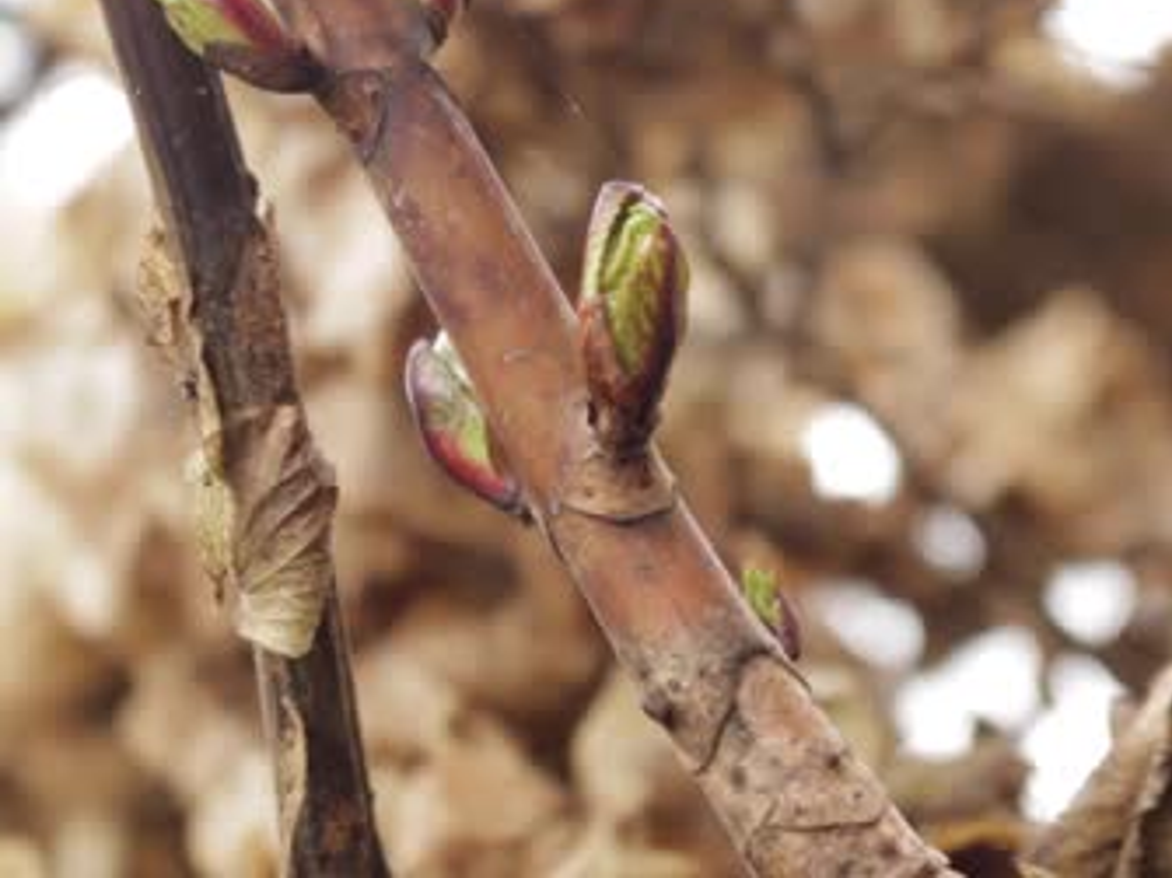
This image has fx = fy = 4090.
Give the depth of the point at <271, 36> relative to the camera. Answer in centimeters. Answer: 24.1
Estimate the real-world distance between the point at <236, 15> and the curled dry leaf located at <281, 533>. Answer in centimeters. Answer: 3.3
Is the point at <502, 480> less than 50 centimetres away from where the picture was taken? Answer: Yes
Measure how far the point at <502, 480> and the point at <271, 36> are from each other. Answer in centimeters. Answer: 3.0
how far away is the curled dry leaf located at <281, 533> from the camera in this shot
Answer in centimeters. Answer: 25.1
